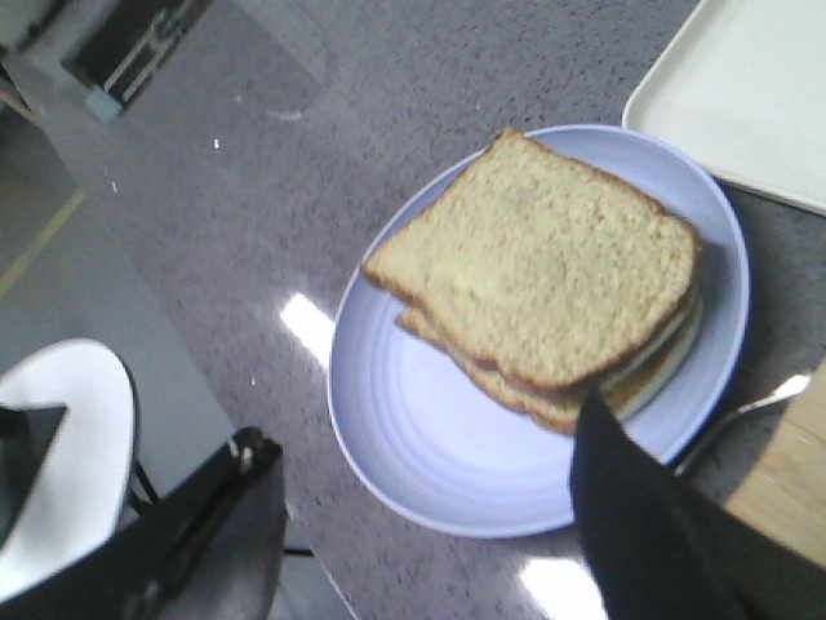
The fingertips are 17.4 cm off the counter.
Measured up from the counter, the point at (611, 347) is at 5.1 cm.
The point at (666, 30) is 0.0 cm above the counter.
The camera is 26.9 cm above the counter.
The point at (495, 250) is 5.8 cm above the counter.
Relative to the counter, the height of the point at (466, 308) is 6.1 cm.
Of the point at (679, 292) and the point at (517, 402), the point at (517, 402) is lower.
